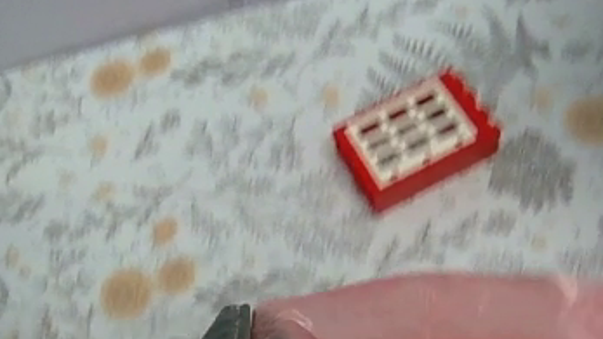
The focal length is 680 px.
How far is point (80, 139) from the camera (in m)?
0.575
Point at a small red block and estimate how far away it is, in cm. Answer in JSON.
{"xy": [431, 131], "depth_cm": 46.5}
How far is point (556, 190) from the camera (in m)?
0.462
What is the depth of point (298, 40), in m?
0.564
